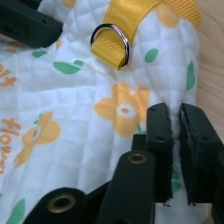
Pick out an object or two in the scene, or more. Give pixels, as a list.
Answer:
- ring (112, 41)

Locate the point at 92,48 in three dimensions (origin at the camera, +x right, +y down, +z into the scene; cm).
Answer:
(-0.8, -2.9, 10.5)

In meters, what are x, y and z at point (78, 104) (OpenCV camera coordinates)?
(-0.014, -0.003, 0.103)

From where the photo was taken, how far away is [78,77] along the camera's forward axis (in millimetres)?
109

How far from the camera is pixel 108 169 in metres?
0.09

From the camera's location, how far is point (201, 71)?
137mm

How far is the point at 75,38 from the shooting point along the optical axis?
0.12 metres

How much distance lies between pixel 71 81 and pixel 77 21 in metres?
0.03

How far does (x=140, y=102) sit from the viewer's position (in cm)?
9.9

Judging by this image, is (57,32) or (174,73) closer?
(174,73)

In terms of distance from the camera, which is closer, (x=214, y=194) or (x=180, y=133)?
(x=214, y=194)

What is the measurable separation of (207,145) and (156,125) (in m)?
0.02

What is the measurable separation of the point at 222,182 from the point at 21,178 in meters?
0.07

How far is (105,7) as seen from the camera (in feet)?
0.33

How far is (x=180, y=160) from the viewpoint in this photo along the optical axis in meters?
0.09

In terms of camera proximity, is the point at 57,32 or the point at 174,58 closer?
the point at 174,58

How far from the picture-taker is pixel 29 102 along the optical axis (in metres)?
0.12
